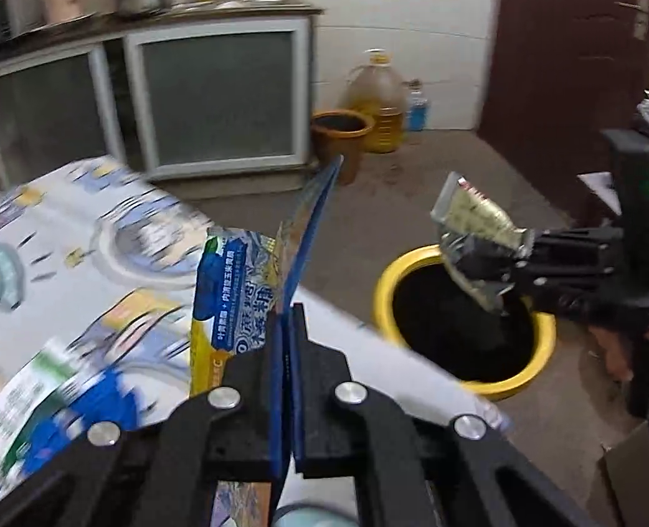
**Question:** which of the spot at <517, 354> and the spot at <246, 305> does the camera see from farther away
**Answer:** The spot at <517, 354> is the more distant one.

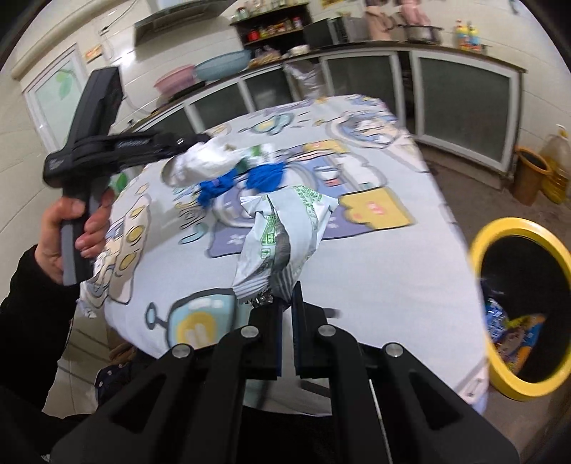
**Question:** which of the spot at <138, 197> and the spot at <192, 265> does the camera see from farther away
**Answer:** The spot at <138, 197> is the more distant one.

